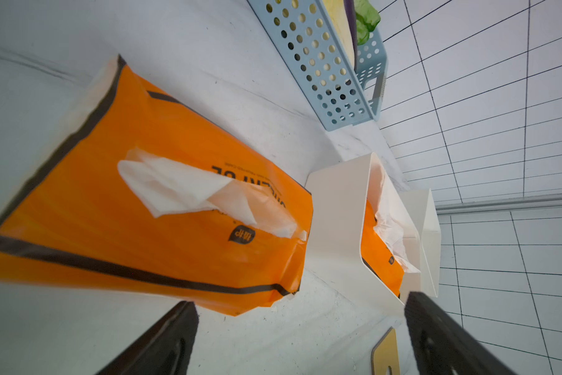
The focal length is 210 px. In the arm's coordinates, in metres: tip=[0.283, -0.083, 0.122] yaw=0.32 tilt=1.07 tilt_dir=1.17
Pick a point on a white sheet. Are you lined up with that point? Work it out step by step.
White sheet: at (179, 191)
Where the gripper would land if lowered vertically: (239, 295)
Gap right in the picture ~ -0.043 m
Gap up in the picture ~ 0.046 m
Picture right, in the arm's axes = (cos(yaw), sin(yaw)) = (cos(0.32), sin(0.32)) = (0.949, 0.315)
Picture up, in the arm's axes = (-sin(yaw), cos(yaw)) = (-0.315, 0.949)
Move = gap right * picture right + gap up * picture up = -0.043 * (0.949, 0.315) + 0.046 * (-0.315, 0.949) = (-0.055, 0.030) m
Target = tip + move = (0.283, -0.083) + (-0.055, 0.030) = (0.228, -0.053) m
Length of the move = sqrt((-0.055)**2 + 0.030**2) = 0.063 m
Lined up (within 0.02 m)? 0.063 >= 0.02, so no
